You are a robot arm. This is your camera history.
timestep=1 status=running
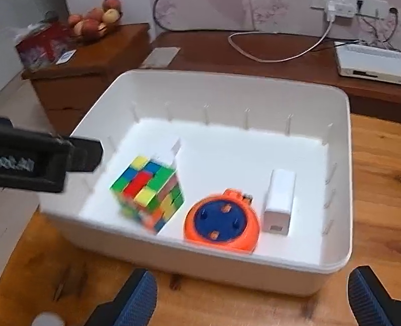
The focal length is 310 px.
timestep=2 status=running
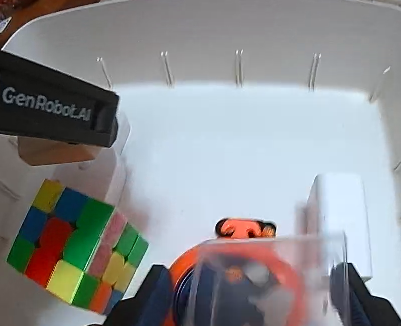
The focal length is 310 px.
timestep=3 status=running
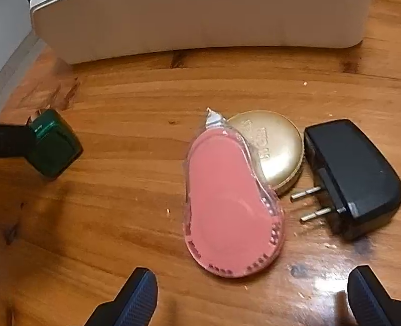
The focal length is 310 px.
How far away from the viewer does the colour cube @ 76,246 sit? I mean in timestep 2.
13.6 centimeters
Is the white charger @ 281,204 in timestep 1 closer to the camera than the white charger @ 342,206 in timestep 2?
no
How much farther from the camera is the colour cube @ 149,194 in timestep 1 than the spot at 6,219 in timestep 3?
9.3 centimeters
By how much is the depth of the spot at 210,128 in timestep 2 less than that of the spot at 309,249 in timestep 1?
6.8 centimeters
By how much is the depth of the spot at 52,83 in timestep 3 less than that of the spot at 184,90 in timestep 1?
11.9 centimeters
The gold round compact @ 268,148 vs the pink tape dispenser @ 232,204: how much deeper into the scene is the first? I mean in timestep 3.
2.2 centimeters
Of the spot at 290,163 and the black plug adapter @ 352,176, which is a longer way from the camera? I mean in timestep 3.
the spot at 290,163
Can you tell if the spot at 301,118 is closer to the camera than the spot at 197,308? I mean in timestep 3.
no
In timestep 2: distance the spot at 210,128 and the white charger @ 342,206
11.5 centimeters
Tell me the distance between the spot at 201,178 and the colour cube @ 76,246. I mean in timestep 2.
9.4 centimeters
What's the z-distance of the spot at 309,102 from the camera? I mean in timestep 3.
18.0 centimeters
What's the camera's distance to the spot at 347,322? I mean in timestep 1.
23.4 centimeters
